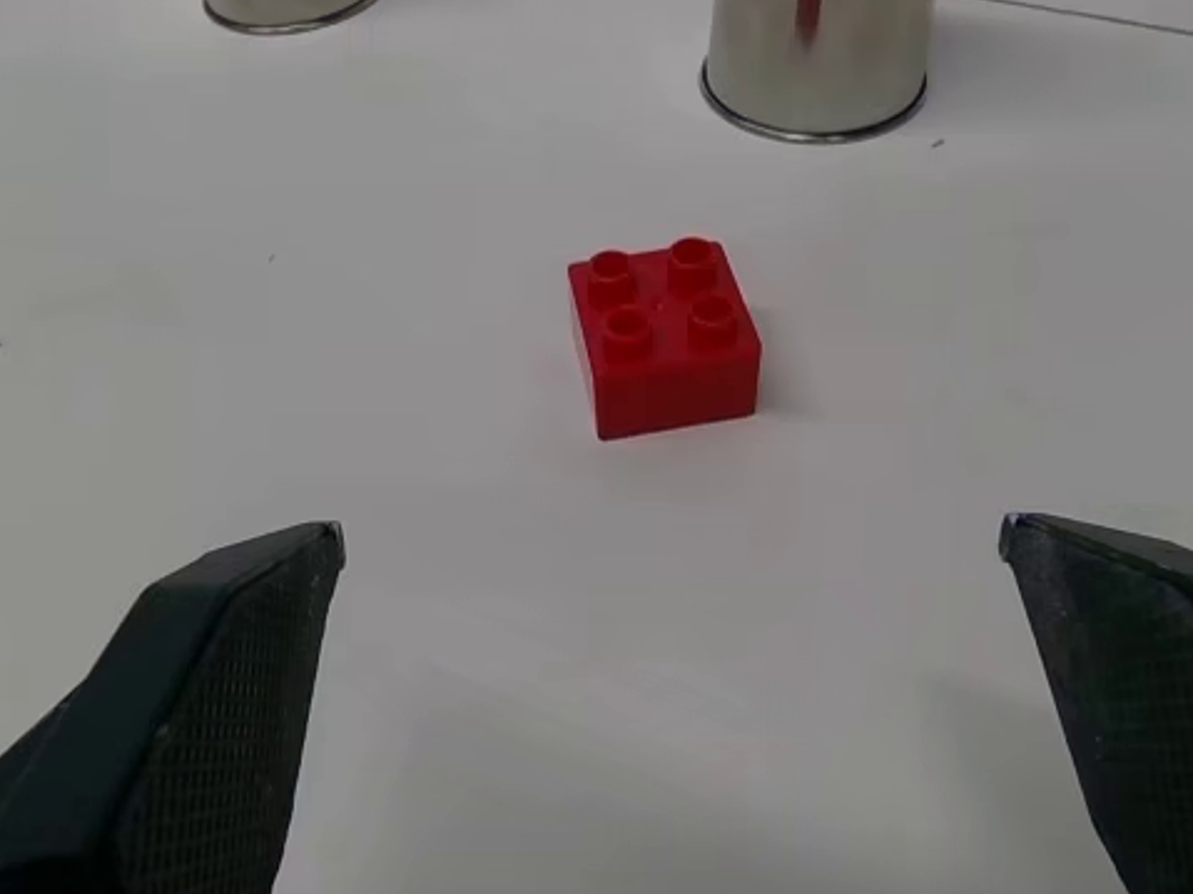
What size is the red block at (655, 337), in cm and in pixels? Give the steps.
True size ≈ 3.2 cm
Edges: (583, 350), (752, 321)
Size in the image = √((752 − 583)² + (350 − 321)²) = 171 px
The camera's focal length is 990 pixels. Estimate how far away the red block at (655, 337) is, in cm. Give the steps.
Depth = focal length × true size / size in the image = 990 × 3.2 / 171 = 18.5 cm
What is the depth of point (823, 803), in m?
0.13
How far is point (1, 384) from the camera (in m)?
0.20
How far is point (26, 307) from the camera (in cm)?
22.0
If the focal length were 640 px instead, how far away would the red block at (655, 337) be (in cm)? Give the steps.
Depth = focal length × true size / size in the image = 640 × 3.2 / 171 = 12.0 cm
